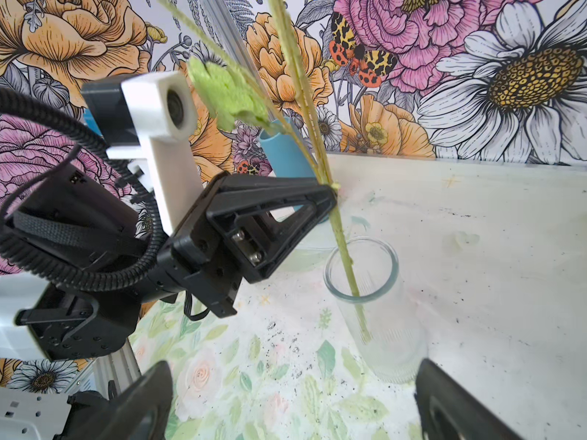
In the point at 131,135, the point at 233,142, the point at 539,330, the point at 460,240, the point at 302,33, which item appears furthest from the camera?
the point at 233,142

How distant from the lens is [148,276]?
7.34 inches

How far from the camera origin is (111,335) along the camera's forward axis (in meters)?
0.204

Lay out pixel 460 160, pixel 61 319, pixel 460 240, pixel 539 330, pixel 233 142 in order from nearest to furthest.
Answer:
pixel 61 319 → pixel 539 330 → pixel 460 240 → pixel 460 160 → pixel 233 142

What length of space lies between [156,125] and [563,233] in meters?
0.502

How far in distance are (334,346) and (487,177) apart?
0.396 metres

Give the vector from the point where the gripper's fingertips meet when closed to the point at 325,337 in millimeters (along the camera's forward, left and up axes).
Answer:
(302, -51, -126)

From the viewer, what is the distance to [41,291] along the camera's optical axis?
0.694 feet

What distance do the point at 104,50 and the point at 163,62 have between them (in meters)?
0.113

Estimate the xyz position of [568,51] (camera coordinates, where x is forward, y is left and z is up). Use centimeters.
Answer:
(33.8, -36.7, 21.0)

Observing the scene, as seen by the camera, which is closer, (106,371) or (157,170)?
(157,170)

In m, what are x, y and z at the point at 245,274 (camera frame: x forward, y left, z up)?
(0.182, 0.036, -0.038)

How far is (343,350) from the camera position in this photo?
37.2cm

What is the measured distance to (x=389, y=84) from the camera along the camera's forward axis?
52.0 centimetres

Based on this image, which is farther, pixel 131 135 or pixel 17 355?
pixel 17 355

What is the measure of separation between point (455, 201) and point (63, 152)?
30.86 inches

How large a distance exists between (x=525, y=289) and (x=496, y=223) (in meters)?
0.108

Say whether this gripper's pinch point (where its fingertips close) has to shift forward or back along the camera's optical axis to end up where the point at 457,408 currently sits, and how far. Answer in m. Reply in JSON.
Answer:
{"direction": "back", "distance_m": 0.025}

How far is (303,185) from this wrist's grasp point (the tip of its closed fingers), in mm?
99

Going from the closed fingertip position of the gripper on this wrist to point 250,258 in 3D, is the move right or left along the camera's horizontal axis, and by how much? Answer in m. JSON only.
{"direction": "left", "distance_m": 0.031}

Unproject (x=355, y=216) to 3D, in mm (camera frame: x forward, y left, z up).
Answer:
(533, -134, 5)

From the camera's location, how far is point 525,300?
315mm

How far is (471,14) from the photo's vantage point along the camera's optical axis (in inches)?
14.72

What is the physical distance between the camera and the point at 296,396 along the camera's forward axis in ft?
1.179

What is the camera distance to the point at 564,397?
9.80 inches

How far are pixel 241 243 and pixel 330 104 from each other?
1.912 ft

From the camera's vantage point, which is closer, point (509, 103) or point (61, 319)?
point (61, 319)
